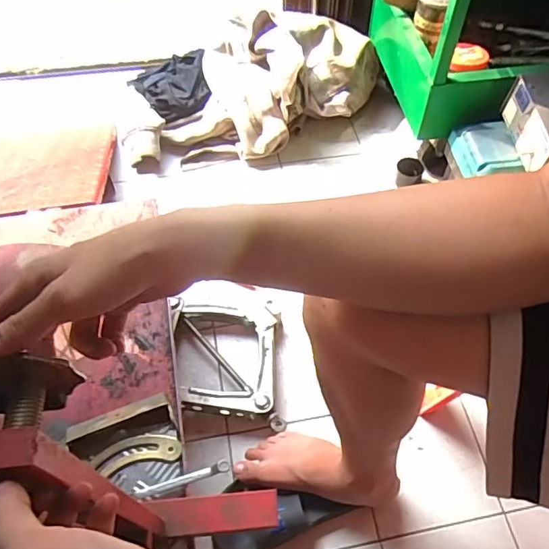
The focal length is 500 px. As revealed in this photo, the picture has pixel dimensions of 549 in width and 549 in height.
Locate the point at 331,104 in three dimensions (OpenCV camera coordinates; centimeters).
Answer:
(12.7, -37.4, 110.3)

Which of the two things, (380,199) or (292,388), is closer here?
(380,199)

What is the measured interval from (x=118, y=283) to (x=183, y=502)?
14.30 inches

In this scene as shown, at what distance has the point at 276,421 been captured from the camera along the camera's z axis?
2.552 ft

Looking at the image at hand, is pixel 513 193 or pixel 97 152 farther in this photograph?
pixel 97 152

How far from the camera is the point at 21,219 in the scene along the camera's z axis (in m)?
0.799

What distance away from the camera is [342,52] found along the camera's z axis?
3.626ft

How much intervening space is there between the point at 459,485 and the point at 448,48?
716mm

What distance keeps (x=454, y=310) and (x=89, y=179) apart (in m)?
0.768

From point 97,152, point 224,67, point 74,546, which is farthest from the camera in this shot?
point 224,67

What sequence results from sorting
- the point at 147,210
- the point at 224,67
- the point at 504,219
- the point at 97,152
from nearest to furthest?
1. the point at 504,219
2. the point at 147,210
3. the point at 97,152
4. the point at 224,67

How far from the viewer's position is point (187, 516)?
0.543 m

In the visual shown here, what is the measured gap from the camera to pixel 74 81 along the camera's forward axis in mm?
1212

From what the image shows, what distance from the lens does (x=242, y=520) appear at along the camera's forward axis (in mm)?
542

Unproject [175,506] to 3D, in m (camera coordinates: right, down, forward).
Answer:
(-0.110, 0.257, 0.547)

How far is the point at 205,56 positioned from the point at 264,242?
103.7cm

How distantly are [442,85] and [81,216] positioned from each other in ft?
2.170

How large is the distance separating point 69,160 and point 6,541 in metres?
0.881

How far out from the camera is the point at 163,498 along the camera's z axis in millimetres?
574

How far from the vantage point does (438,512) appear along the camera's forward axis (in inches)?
28.65

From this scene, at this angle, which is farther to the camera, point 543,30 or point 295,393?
point 543,30

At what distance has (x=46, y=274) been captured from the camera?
301 millimetres

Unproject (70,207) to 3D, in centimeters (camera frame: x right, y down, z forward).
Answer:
(-32.9, -10.7, 82.3)
